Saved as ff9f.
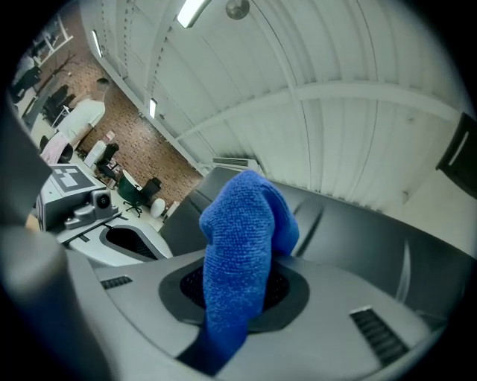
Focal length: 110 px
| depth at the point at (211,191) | 10.3 inches. |
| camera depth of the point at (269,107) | 45.6 inches. |
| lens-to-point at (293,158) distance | 64.2 inches. |
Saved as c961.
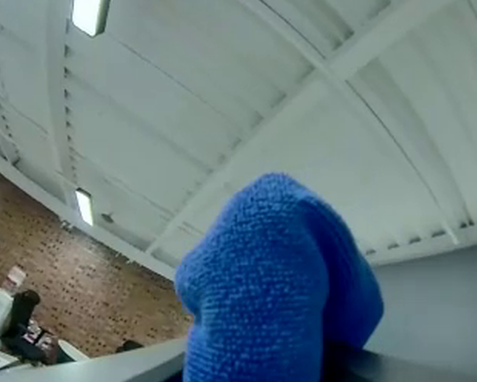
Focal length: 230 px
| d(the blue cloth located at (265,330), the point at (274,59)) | 53.5 inches. |
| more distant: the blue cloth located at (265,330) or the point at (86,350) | The point at (86,350). |
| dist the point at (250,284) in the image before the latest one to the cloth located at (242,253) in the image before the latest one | 0.9 inches. |
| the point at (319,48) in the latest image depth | 41.2 inches. |
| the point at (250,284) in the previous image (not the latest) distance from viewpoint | 2.1 inches. |
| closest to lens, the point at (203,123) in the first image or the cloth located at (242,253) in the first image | The cloth located at (242,253) in the first image. |
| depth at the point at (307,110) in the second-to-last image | 35.9 inches. |
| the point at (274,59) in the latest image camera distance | 46.1 inches. |
